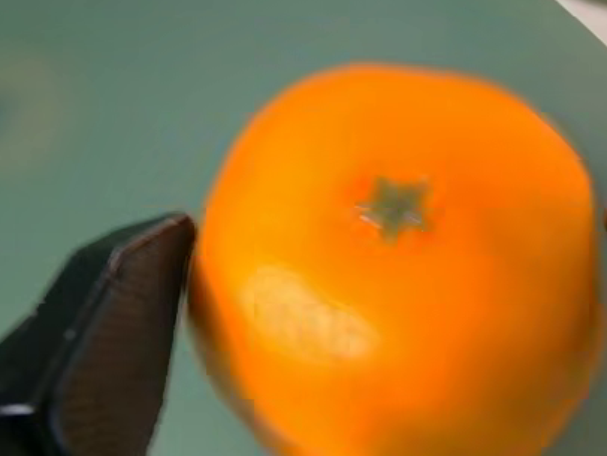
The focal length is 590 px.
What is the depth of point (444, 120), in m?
0.092
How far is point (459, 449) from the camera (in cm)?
7.7
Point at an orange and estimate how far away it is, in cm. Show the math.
Position in the image: (396, 272)
Edges: (195, 271), (598, 297)
Apparent size = sqrt((598 - 195)^2 + (297 - 271)^2) = 404 px
Physical size: about 5.9 cm
Depth = focal length * physical size / apparent size = 590 * 5.9 / 404 = 8.6 cm
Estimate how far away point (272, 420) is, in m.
0.084
